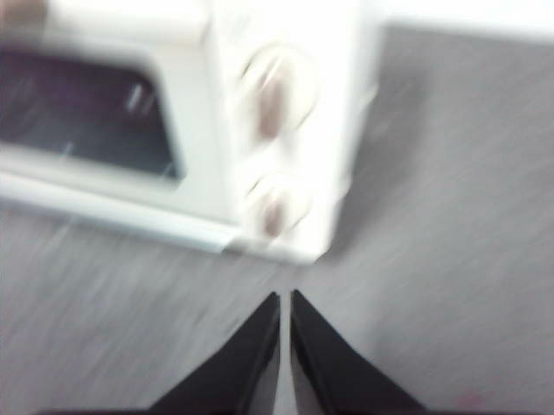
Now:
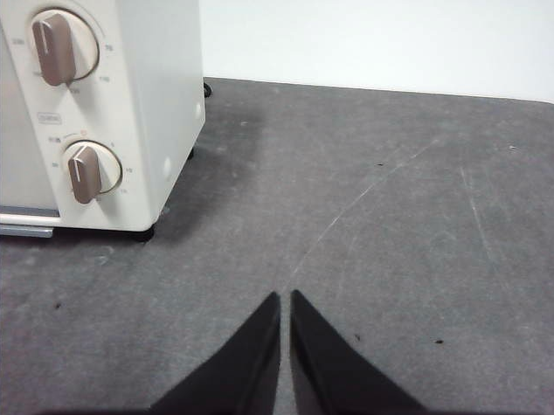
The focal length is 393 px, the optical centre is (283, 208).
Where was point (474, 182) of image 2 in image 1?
out of view
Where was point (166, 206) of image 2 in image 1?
hidden
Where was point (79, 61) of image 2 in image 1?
[291, 109]
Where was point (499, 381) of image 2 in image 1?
out of view
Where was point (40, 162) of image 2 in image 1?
[227, 186]
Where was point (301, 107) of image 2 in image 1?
[476, 64]
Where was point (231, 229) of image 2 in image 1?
[398, 248]
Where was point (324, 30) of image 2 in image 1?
out of view
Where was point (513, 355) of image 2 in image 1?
out of view
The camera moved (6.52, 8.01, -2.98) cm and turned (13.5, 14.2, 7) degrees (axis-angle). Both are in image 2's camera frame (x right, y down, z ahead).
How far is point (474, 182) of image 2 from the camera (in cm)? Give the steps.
In image 1: out of view, so can't triangulate
Depth by eye ≈ 43.6 cm
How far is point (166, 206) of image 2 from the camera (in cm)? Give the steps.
In image 1: hidden, so can't triangulate
Depth by eye ≈ 36.1 cm
